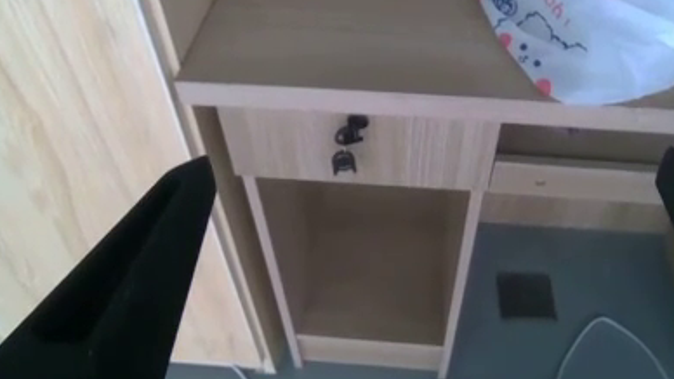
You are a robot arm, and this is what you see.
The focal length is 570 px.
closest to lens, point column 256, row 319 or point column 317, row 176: point column 317, row 176
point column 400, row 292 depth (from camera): 99.1 cm
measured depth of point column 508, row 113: 51.9 cm
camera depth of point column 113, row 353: 9.1 cm
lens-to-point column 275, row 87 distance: 53.4 cm
